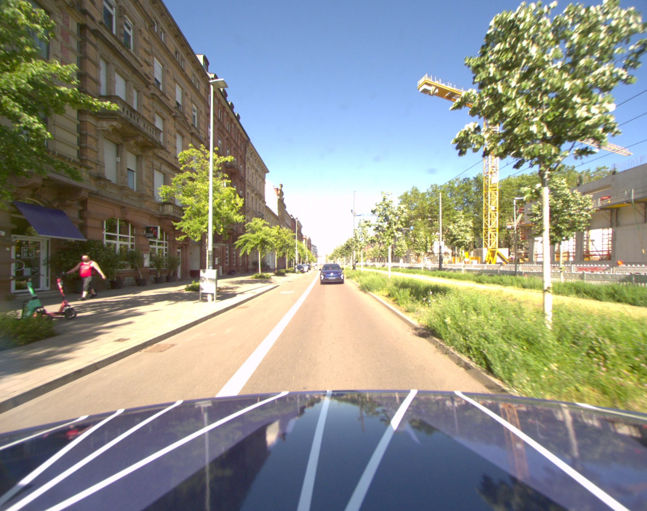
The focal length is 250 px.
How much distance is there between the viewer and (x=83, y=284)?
30.6 ft

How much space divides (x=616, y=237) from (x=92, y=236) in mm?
43952

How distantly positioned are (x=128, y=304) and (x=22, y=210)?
15.8 feet

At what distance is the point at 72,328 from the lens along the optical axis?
20.1ft

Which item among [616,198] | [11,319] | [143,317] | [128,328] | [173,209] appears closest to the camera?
[11,319]

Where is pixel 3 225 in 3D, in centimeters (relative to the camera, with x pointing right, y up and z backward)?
(-1093, 101, -892)

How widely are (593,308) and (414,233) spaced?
5488 centimetres

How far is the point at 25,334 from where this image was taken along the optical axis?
4.65 m

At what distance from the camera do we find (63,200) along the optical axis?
10.6m

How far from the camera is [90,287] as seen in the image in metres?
9.50

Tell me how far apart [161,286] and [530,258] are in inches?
1890

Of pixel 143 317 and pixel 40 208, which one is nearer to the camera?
pixel 143 317

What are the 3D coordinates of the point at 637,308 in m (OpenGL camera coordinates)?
(11.45, -1.95, -8.69)

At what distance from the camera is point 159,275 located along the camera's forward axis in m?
16.4

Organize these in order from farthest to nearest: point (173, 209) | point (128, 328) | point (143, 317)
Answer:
point (173, 209) → point (143, 317) → point (128, 328)

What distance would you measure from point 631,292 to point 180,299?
18.8 meters

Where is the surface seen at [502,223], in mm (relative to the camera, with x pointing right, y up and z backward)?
(40511, 7249, -55617)

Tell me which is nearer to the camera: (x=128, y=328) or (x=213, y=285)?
(x=128, y=328)

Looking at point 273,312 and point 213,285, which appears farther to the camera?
point 213,285

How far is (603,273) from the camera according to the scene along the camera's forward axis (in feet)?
47.2

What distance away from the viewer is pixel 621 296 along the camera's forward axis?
958 cm

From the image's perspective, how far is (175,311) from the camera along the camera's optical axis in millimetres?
8369

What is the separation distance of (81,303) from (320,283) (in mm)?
14637
